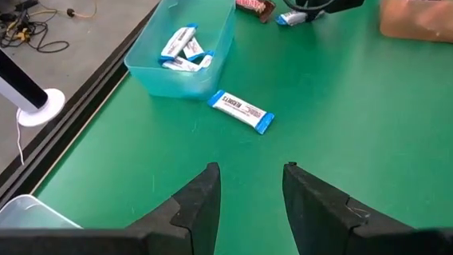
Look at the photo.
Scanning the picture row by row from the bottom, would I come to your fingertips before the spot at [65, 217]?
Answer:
No.
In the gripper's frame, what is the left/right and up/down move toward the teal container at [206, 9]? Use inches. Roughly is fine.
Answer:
Move 2 inches left and 4 inches up.
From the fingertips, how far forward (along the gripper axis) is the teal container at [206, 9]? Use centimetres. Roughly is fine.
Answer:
40 centimetres more.
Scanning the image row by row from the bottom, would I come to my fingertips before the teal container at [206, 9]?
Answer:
Yes.
